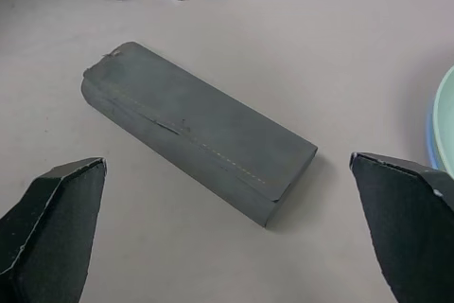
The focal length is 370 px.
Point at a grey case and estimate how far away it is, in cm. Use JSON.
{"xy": [245, 157], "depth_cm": 21.5}
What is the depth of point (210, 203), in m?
0.227
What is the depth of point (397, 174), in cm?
8.2
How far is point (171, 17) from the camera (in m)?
0.324
